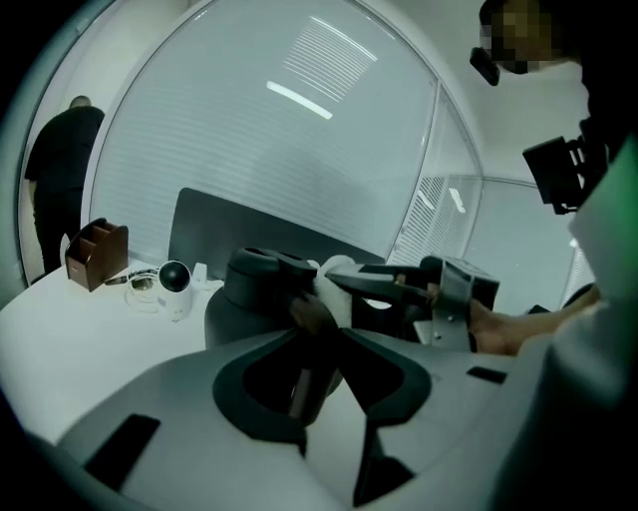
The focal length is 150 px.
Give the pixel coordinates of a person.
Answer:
(60, 179)

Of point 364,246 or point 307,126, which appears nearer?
point 307,126

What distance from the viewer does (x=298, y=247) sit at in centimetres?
47.7

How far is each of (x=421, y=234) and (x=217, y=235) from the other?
37.66 inches

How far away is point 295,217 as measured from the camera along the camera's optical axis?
0.478 metres

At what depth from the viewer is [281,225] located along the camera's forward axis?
1.410 ft

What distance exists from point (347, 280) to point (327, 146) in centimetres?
49.1

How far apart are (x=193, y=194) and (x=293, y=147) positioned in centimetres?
31.5

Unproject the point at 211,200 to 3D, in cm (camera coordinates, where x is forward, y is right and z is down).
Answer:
(32.6, -27.8, -14.3)

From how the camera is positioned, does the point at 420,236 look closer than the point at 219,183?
No

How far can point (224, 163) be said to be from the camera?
0.343 metres

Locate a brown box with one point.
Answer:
[97,253]

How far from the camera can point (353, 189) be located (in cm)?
52.5

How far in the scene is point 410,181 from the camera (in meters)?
0.625

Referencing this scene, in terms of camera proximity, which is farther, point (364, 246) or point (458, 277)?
point (364, 246)

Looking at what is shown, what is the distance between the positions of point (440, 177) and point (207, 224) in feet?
3.849

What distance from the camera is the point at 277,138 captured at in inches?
14.80

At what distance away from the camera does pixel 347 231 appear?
1.865 ft

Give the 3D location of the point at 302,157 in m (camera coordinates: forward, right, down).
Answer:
(0.424, -0.054, -0.311)
